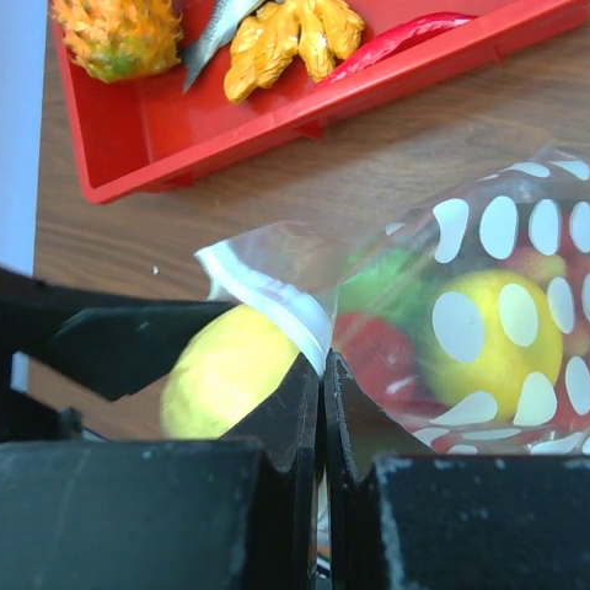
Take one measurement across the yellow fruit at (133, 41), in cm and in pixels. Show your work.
Real size ≈ 9.3 cm
Opposite edges: (64, 41), (177, 41)
Apparent size = 177 − 64 = 113 px
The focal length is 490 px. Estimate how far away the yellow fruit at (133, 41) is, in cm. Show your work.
Distance = focal length × real size ÷ apparent size = 490 × 9.3 ÷ 113 = 40.3 cm
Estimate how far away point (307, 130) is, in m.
0.373
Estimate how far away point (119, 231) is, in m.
0.539
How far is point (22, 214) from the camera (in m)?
0.620
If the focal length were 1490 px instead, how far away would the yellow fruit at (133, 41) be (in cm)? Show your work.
Distance = focal length × real size ÷ apparent size = 1490 × 9.3 ÷ 113 = 122.6 cm
